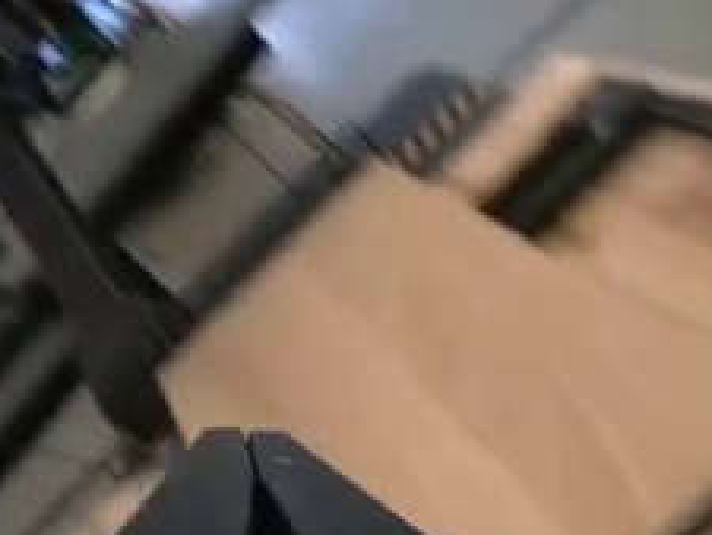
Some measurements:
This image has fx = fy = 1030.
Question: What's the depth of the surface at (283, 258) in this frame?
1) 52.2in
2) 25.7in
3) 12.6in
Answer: 2

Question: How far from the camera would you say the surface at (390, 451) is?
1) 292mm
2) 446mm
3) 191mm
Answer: 2

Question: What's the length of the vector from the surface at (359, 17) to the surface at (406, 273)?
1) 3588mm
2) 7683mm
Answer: 1

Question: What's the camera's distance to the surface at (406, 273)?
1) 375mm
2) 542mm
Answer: 2

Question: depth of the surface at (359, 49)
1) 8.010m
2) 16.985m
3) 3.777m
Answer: 3

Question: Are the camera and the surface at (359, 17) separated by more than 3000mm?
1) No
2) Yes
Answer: 2

